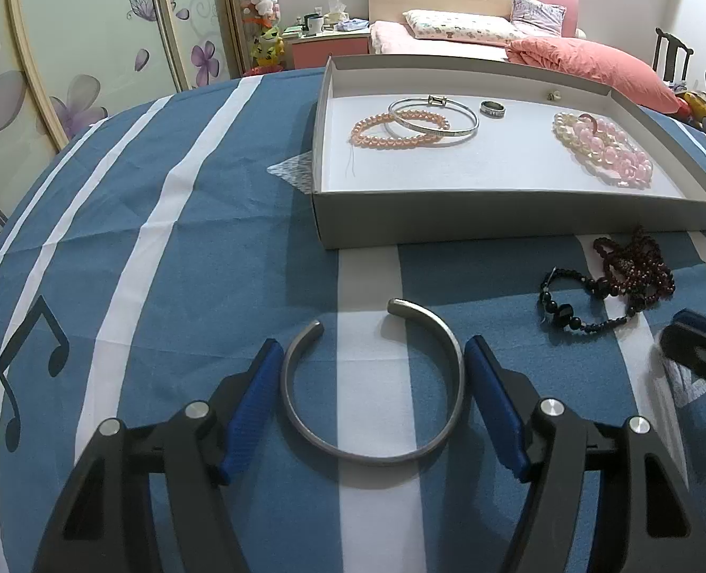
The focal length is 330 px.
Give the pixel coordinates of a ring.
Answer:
(492, 109)

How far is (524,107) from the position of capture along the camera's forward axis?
0.242 metres

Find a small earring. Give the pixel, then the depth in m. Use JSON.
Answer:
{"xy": [553, 95], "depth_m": 0.251}

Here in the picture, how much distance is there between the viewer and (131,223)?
7.18 inches

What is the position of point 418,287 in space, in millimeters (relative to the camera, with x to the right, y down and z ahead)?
(29, 1, 141)

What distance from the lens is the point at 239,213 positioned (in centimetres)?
17.7

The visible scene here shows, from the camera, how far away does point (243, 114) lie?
0.843 feet

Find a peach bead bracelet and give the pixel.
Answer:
[398, 132]

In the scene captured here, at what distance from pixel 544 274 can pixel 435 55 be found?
23.4cm

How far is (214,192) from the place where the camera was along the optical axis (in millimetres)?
191

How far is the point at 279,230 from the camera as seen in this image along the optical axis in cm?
16.7

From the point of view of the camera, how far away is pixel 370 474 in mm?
100

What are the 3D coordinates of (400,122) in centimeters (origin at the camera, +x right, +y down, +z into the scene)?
(3.2, -11.7, 20.9)

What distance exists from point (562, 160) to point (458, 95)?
12.0cm

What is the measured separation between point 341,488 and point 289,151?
0.203 metres

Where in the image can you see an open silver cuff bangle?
(371,386)

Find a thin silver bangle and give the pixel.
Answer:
(433, 124)

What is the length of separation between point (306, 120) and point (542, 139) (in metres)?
0.193

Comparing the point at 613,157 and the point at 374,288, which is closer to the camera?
the point at 374,288

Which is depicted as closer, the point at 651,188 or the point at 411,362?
the point at 411,362

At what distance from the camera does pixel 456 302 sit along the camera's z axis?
13.6 cm

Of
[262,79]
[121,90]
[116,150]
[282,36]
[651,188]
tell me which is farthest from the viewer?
[282,36]
